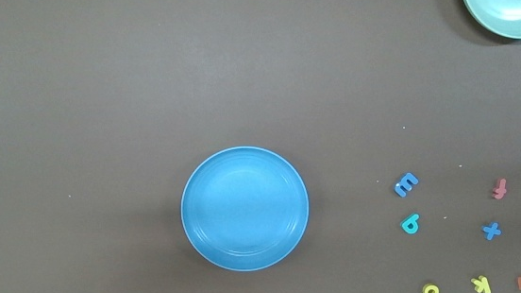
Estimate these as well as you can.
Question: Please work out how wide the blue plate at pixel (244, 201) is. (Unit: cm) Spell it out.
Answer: Twenty centimetres

